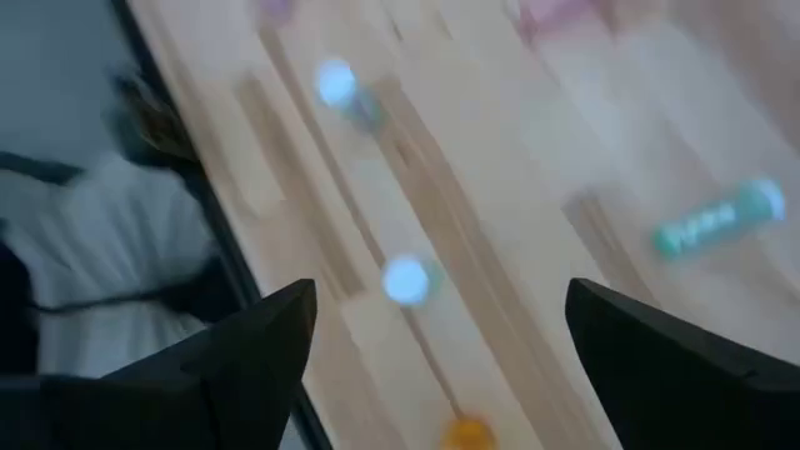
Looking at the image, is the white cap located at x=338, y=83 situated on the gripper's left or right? left
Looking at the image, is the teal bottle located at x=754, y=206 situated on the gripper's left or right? right
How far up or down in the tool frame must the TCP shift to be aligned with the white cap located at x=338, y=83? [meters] up 0.052 m
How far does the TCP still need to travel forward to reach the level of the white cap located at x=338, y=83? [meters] about 0.176 m
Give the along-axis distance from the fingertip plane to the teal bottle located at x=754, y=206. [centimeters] about 13.4 cm
